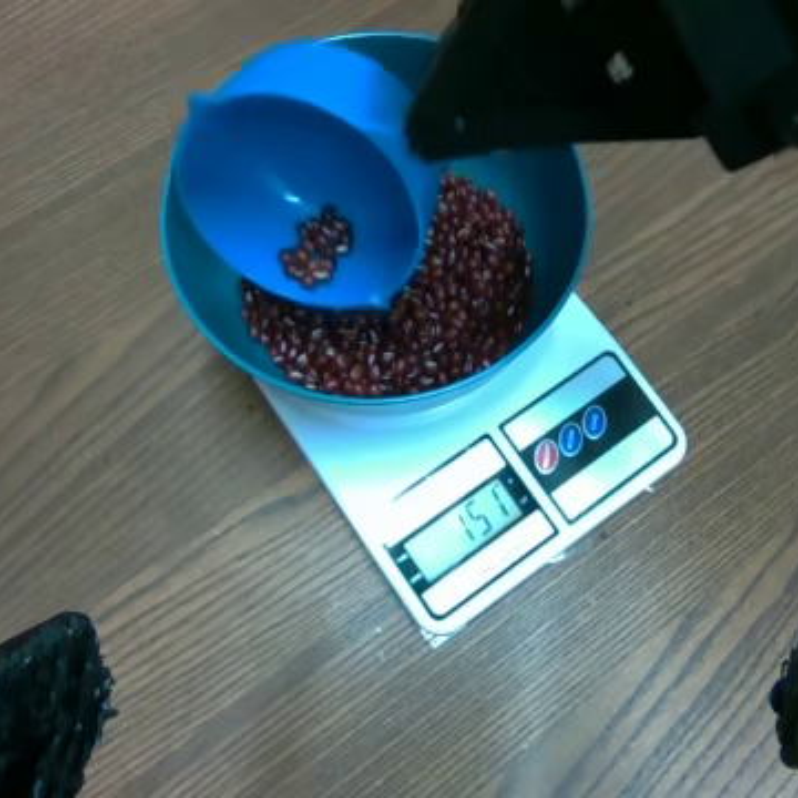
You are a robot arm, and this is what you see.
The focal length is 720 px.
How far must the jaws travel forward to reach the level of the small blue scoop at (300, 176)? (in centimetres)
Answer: 18.2cm
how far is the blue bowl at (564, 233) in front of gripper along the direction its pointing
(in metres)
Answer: 0.231m
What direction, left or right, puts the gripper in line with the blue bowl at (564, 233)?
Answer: Right
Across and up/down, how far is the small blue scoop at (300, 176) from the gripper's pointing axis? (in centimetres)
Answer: Left 5.3cm, up 3.3cm
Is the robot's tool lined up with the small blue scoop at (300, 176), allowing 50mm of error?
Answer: Nope
